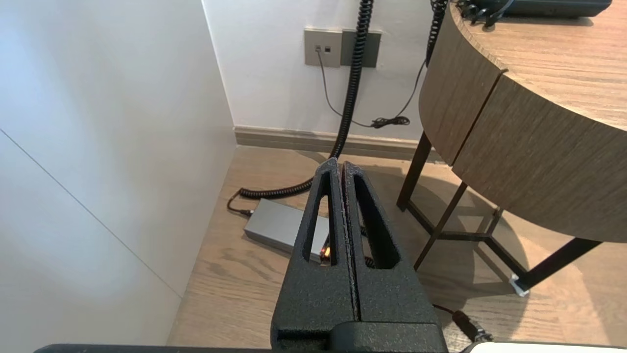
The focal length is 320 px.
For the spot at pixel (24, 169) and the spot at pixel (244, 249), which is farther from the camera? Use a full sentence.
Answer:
Between the spot at pixel (24, 169) and the spot at pixel (244, 249), the one lying at greater depth is the spot at pixel (244, 249).
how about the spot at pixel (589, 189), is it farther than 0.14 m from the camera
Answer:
yes
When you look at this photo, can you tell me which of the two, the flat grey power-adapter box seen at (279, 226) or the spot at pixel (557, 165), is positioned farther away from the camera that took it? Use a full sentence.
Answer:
Given the flat grey power-adapter box seen at (279, 226) and the spot at pixel (557, 165), the farther one from the lens is the flat grey power-adapter box seen at (279, 226).
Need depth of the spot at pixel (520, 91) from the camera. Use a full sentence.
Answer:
The range from the camera to the spot at pixel (520, 91) is 0.299 m.
